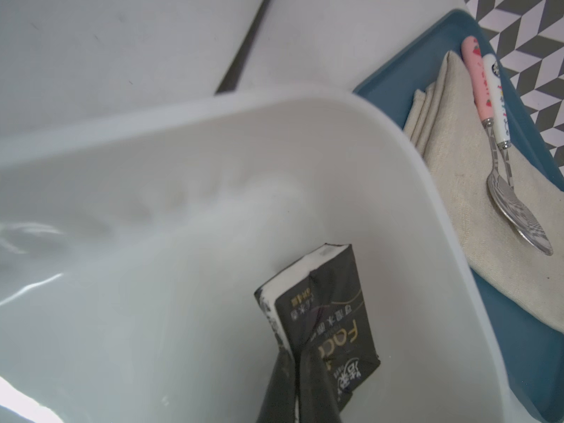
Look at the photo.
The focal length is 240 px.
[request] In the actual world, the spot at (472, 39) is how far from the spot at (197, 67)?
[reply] 247 mm
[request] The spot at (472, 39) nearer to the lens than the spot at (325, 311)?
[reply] Nope
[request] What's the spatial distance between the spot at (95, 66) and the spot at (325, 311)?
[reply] 144 mm
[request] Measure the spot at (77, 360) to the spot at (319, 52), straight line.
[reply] 200 mm
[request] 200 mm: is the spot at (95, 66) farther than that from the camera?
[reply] Nope
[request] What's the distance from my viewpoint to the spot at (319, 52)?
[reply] 164 mm
